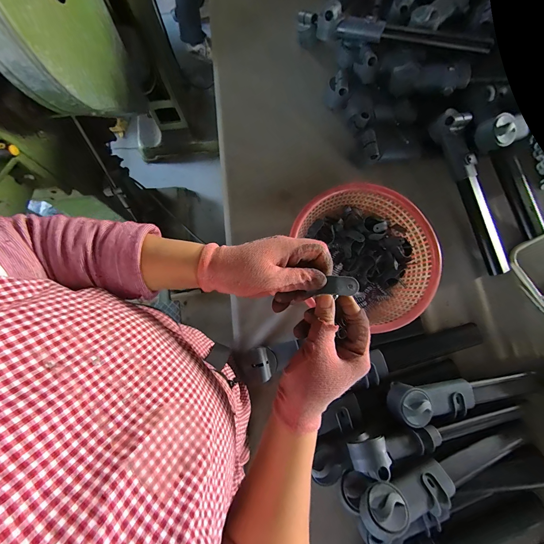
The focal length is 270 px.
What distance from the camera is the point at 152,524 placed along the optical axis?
15.5 centimetres

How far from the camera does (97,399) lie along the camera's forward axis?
181 millimetres

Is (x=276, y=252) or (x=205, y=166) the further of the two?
(x=205, y=166)

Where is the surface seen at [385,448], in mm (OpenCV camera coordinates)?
(192, 300, 453)

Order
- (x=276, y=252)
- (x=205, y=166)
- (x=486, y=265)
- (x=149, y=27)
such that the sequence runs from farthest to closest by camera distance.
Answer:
(x=205, y=166), (x=149, y=27), (x=486, y=265), (x=276, y=252)

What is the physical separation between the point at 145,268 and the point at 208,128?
4.398 feet

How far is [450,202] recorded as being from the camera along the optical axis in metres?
0.63

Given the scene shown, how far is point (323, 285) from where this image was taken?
0.27 meters

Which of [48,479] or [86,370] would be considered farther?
[86,370]

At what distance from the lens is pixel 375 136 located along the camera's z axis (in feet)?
2.06

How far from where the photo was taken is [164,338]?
0.26 m

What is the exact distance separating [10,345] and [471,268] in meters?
0.79

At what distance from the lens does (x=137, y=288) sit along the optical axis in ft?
0.93

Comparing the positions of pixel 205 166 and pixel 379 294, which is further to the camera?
pixel 205 166

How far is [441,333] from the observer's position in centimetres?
59.6

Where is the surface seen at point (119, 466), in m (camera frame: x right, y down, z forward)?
(-0.091, 0.117, 0.160)

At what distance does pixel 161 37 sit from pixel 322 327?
131.1 cm

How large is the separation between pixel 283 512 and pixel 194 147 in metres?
1.55

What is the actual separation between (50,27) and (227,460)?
745 mm

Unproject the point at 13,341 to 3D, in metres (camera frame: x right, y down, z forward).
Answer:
(-0.161, 0.043, 0.167)

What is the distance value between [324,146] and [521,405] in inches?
29.14

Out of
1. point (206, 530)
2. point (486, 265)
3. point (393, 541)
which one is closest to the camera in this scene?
point (206, 530)

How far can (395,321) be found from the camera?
1.696 ft
